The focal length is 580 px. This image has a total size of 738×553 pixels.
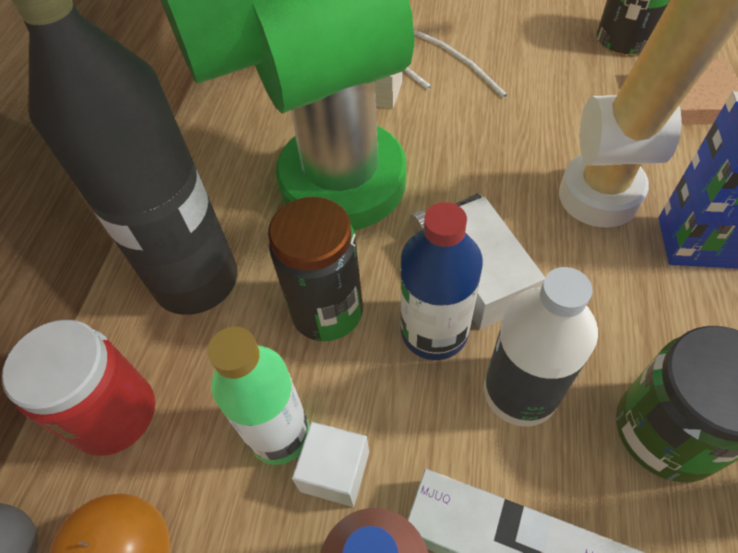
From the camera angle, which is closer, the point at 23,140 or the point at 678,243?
the point at 23,140

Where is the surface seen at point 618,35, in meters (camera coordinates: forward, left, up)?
(0.731, -0.312, 0.301)

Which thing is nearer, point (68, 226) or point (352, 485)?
point (352, 485)

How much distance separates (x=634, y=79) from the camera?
0.47 meters

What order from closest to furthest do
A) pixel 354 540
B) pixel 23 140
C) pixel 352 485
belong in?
pixel 354 540 → pixel 352 485 → pixel 23 140

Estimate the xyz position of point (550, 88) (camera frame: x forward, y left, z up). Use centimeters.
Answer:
(72.5, -22.5, 23.4)

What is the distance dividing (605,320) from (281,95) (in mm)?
355

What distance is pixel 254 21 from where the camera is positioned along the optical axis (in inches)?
17.33

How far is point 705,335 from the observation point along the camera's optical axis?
1.354ft

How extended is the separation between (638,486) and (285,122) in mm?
538

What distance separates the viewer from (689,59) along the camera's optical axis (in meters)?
0.42

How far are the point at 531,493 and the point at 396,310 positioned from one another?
200 mm

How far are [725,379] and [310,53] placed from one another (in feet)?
1.23

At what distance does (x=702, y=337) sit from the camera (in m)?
0.41

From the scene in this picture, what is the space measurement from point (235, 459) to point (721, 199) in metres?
0.47

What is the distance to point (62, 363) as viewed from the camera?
42.4 centimetres

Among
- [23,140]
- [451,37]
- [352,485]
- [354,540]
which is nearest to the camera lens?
[354,540]

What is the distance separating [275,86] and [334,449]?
29.4 cm

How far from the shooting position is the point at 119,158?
39.7cm

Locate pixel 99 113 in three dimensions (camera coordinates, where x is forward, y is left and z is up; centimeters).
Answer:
(37.3, 17.2, 10.4)

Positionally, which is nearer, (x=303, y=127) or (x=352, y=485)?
(x=352, y=485)

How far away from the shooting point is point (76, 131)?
0.38m

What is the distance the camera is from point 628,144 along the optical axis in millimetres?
520
